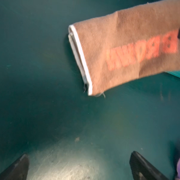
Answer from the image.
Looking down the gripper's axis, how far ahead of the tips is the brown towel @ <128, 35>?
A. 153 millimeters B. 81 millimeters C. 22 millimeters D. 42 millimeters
A. 153 millimeters
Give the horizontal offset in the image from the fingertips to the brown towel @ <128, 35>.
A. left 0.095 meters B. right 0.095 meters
B. right 0.095 meters
